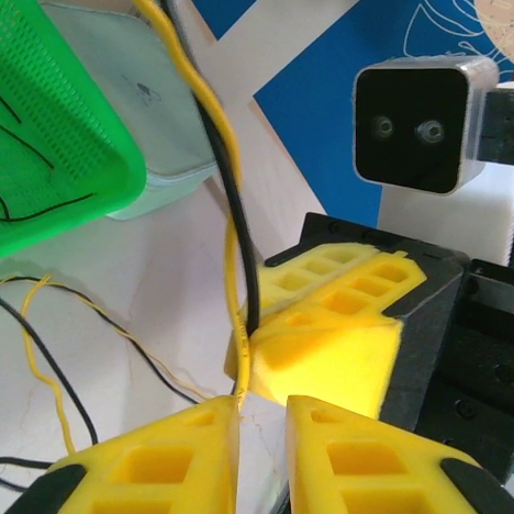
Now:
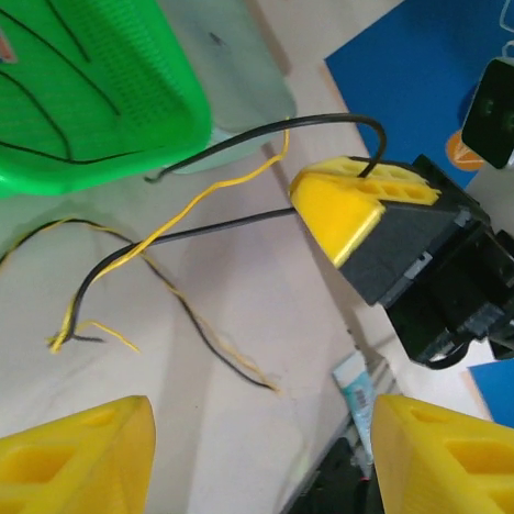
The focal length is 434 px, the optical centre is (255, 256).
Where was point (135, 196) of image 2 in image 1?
[78, 246]
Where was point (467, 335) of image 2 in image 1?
moved
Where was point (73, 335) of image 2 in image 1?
hidden
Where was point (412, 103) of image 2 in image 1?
[337, 130]
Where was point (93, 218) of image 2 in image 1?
[36, 273]
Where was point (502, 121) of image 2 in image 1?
moved
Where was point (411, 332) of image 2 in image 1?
moved
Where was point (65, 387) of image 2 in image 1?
[19, 445]
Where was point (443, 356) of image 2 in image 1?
moved
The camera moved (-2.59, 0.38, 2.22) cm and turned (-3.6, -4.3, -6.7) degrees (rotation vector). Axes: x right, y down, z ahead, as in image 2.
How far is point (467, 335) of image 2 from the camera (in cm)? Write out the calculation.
Match in image 1: it moved, so can't triangulate
Estimated depth: about 19.0 cm
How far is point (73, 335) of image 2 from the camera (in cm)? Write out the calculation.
Match in image 1: hidden, so can't triangulate
Estimated depth: about 36.3 cm
